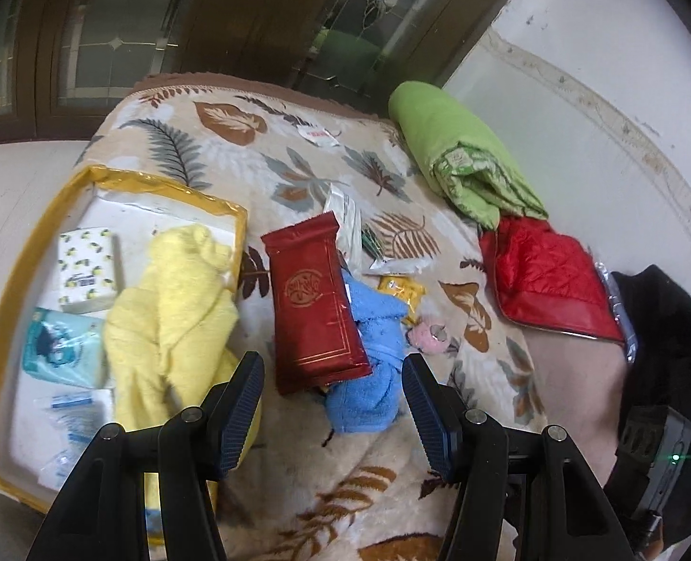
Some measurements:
[request] Which sits in front relative to the camera, the red packet near (317, 311) or the green quilt near (460, 153)?
[reply] The red packet.
[request] Which sits in front relative to the camera, the leaf-patterned blanket near (336, 511) or the red quilted bag near (550, 277)?
[reply] The leaf-patterned blanket.
[request] Which sits in front relative to the camera, the yellow towel near (173, 311) or the point at (458, 168)?
[reply] The yellow towel near (173, 311).
[request] Which sits in front relative to the camera, the point at (540, 210) or the point at (121, 358)?
[reply] The point at (121, 358).
[request] Which sits in front relative to the camera, the point at (374, 384) or the point at (579, 283)?
[reply] The point at (374, 384).
[request] Which sits in front relative to the camera, the point at (350, 163) or the point at (457, 74)?
[reply] The point at (350, 163).
